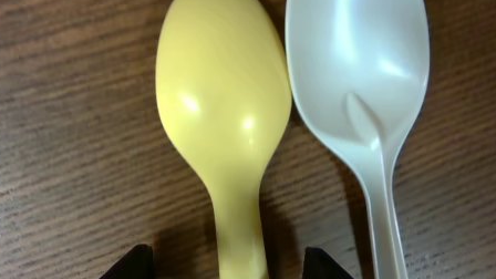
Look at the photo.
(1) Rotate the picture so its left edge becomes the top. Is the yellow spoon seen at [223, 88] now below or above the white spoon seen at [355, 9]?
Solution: above
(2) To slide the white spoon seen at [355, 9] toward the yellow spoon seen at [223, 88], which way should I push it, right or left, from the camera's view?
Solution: left
